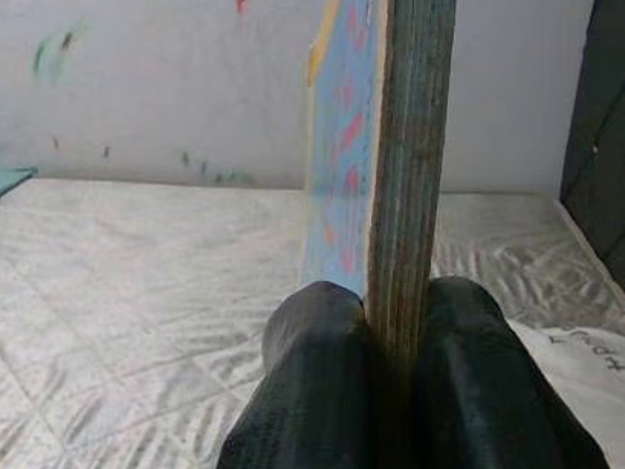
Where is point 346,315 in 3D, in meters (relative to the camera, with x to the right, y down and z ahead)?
(0.004, 0.011, 0.080)

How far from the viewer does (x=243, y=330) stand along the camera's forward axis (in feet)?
2.863

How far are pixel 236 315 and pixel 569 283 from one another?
0.538 m

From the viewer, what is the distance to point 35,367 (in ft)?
2.607

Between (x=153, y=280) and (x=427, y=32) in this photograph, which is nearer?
(x=427, y=32)

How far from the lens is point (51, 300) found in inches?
37.63

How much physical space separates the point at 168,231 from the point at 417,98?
1149mm

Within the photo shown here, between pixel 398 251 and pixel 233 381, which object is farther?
pixel 233 381

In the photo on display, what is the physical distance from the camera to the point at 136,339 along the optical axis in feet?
2.799

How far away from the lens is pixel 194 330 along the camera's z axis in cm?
87.3

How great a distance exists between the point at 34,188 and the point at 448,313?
147.7 centimetres

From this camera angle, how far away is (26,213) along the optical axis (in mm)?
1279

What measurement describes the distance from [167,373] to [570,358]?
18.96 inches

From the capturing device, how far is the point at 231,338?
0.857 m

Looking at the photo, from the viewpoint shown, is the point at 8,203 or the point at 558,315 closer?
the point at 558,315

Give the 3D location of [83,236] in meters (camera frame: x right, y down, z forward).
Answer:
(-0.425, 0.005, 1.173)

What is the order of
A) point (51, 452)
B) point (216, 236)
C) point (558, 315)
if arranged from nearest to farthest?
point (51, 452) < point (558, 315) < point (216, 236)

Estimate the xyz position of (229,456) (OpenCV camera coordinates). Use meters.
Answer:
(-0.008, 0.023, 0.063)

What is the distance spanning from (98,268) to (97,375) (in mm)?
310

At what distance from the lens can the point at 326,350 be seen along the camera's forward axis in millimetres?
71

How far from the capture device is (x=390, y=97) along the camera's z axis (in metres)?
0.081

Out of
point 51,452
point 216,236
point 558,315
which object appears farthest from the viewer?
point 216,236

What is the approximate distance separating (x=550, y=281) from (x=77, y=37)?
43.18 inches
